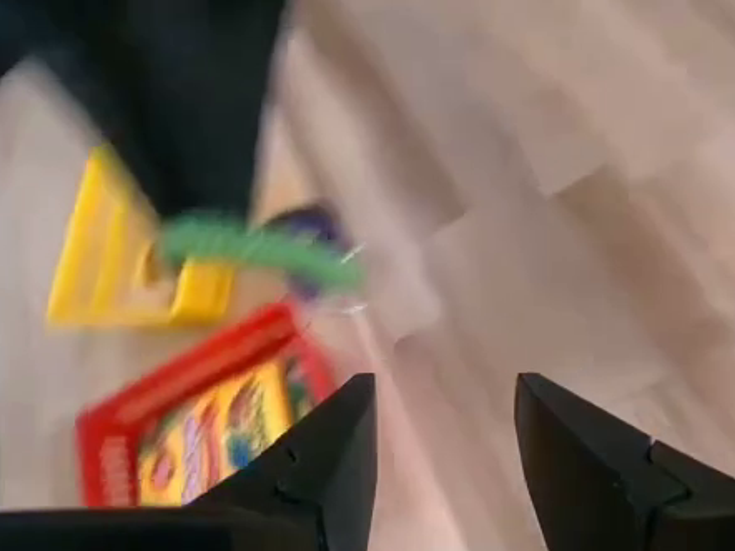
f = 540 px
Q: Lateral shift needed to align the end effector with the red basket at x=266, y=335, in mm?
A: left: 89 millimeters
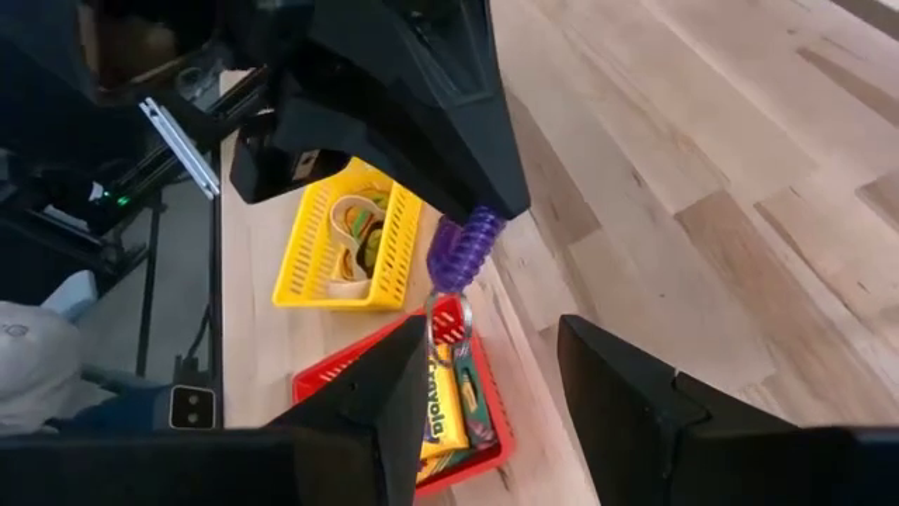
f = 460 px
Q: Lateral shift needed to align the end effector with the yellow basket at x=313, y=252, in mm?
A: left: 151 millimeters
